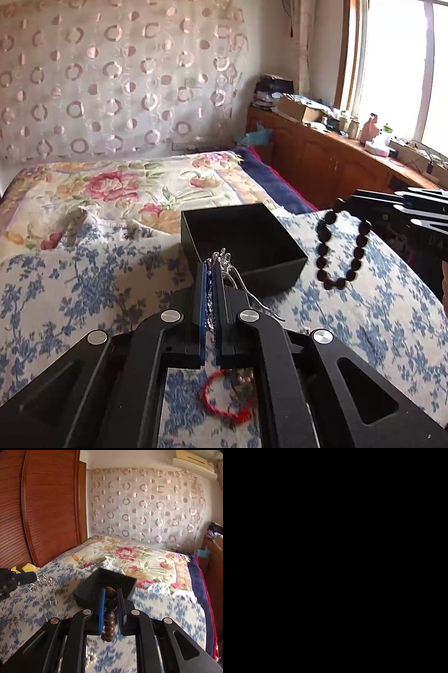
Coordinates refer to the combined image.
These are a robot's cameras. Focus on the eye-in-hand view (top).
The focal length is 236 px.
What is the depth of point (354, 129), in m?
1.43
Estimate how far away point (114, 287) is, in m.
0.27
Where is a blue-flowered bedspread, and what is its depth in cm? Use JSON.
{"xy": [56, 295], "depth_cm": 24.0}
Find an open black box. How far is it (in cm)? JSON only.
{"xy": [240, 245], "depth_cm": 33.9}
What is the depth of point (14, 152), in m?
1.48
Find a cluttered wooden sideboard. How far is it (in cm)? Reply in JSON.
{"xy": [343, 157], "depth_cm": 130.8}
